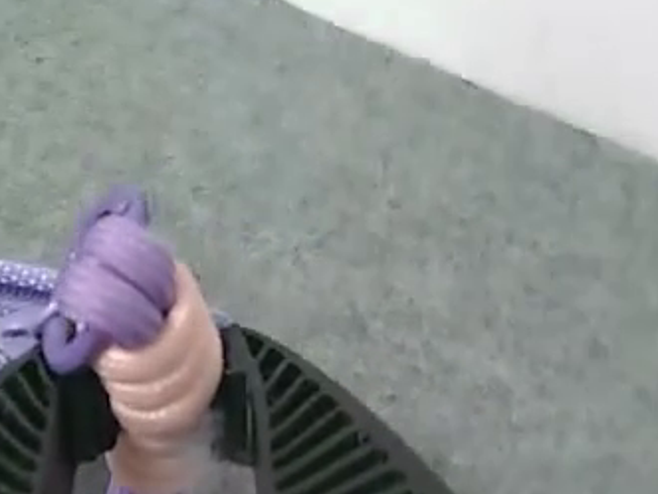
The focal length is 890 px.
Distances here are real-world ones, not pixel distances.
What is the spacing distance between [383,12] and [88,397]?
40.1 centimetres

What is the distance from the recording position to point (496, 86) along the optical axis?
47.9 centimetres

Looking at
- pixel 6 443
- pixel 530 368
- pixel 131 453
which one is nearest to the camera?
pixel 6 443

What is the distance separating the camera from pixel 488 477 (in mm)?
337

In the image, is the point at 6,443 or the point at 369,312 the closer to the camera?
the point at 6,443

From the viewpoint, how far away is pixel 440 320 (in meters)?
0.378

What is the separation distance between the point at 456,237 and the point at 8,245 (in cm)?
19.7

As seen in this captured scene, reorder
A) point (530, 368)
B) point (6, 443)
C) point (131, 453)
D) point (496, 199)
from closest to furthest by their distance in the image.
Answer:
point (6, 443) → point (131, 453) → point (530, 368) → point (496, 199)

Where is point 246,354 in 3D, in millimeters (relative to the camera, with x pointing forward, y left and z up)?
(121, 11, -14)

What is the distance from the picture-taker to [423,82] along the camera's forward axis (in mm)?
477

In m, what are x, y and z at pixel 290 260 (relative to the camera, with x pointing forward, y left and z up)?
(0.388, 0.017, -0.006)

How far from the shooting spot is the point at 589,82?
453 mm

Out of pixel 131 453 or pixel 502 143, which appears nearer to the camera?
pixel 131 453

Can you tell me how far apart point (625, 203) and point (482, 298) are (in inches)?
3.82

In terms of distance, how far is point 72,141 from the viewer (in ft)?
1.365

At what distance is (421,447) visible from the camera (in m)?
0.340

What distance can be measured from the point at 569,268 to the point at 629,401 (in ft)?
0.211

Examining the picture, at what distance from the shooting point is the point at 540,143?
457mm

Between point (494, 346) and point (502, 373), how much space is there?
1.3 cm

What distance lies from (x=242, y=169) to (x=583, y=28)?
0.176 meters

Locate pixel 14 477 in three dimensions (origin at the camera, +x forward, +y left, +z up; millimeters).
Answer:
(92, 33, -24)

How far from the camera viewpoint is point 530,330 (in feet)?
1.251

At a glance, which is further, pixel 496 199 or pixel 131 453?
pixel 496 199
